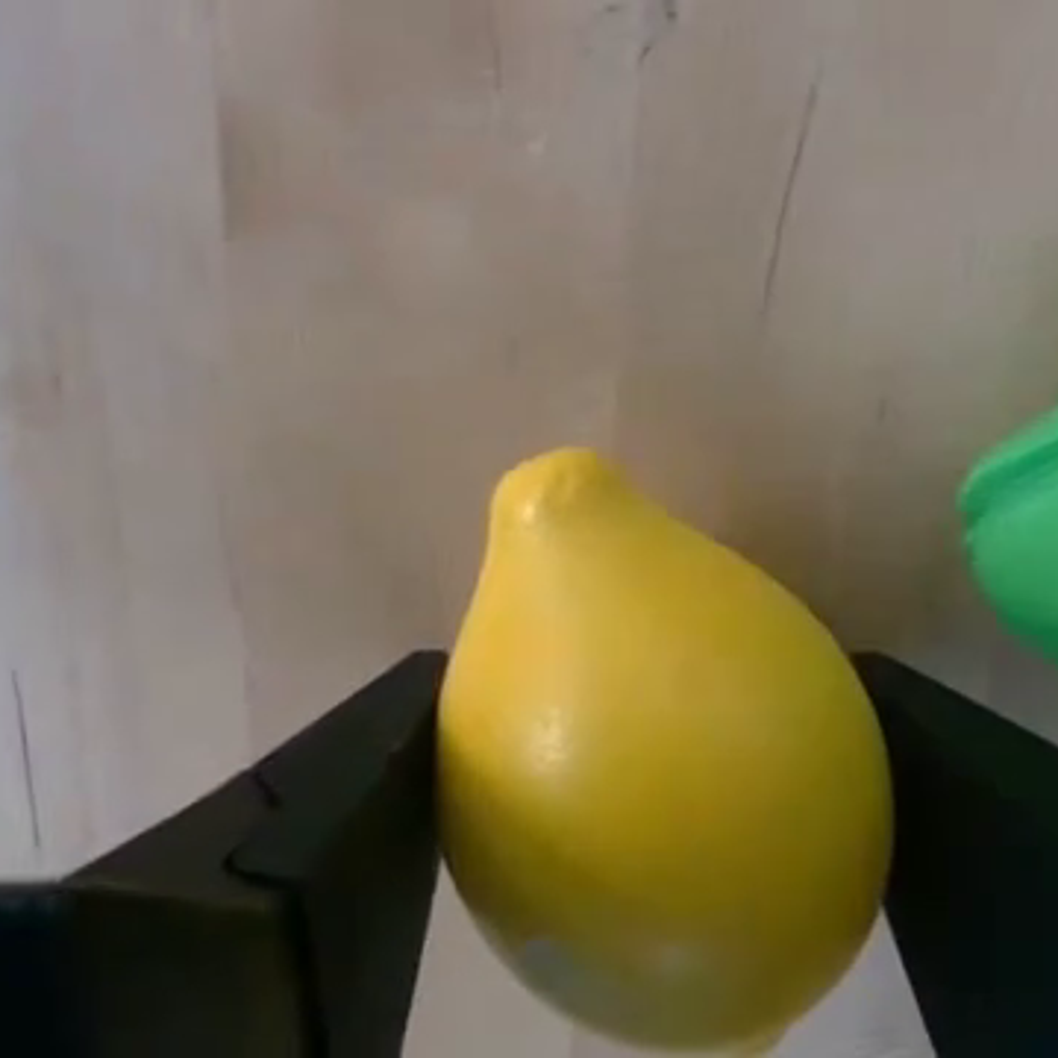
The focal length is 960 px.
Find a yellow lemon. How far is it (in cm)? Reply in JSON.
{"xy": [662, 750], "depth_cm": 8.0}
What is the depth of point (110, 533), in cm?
11.8
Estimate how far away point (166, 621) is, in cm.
12.1
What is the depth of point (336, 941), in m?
0.065
